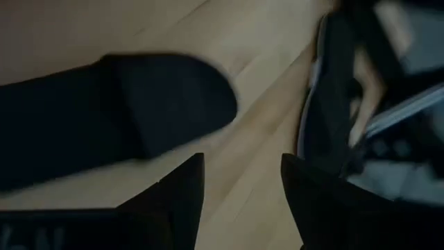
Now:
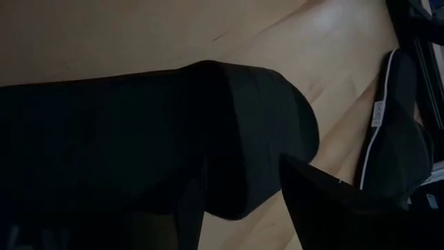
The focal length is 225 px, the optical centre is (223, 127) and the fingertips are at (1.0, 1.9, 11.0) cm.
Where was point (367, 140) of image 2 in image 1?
[305, 99]
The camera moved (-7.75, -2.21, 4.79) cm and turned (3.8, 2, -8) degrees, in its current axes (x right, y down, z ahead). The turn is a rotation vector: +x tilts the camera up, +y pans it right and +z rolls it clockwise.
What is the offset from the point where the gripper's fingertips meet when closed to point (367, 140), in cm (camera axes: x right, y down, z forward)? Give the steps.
Match in image 1: (305, 99)
Lens distortion: small
Without the rotation = (305, 99) rotated by (-3.8, -2, 8) degrees = (298, 125)
Parallax in x = 298 - 367 = -69 px
Pixels from centre = 298 - 223 = 75 px
Depth = (focal length * move right - pixels from centre * move ahead) / parallax = (225 * (-7.75) - 75 * 4.79) / (-69) = (-1743.75 - 359.25) / (-69) = -2103 / (-69) = 30.5 cm
Right of the camera ≈ 19.7 cm
Down from the camera ≈ 1.8 cm
Offset = (right, down, depth) - fingertips = (19.7, 1.8, 30.5) - (1.0, 1.9, 11.0) = (18.7, -0.1, 19.5) cm
Between the fingers? no
